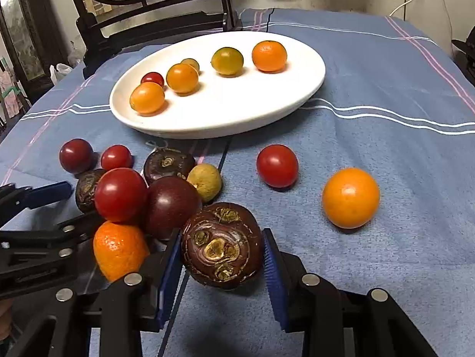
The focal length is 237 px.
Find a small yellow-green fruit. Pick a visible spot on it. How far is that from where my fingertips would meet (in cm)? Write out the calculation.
Where the fingertips would meet: at (224, 240), depth ≈ 12.9 cm
Small yellow-green fruit: at (204, 182), depth ≈ 16.3 cm
Ahead = object depth - fingertip depth = 16.3 - 12.9 = 3.4 cm
Right of the fingertips ≈ -1.4 cm
Down from the fingertips ≈ -3.1 cm
Straight-line distance = √(ahead² + right² + down²) = √(3.4² + (-1.4)² + (-3.1)²) = 4.8 cm
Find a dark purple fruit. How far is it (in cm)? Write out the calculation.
Location: (172, 207)
Edge pixels: (145, 228), (189, 183)
Apparent span = √((189 - 145)² + (228 - 183)²) = 63 px
Physical span ≈ 3.9 cm
Depth = focal length · physical span / apparent span = 237 · 3.9 / 63 = 14.7 cm
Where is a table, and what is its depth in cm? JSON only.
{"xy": [413, 259], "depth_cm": 10.8}
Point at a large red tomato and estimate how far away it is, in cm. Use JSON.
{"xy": [120, 195], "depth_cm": 11.9}
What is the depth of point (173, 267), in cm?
9.1
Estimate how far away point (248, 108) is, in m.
0.233
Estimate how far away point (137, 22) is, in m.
1.053
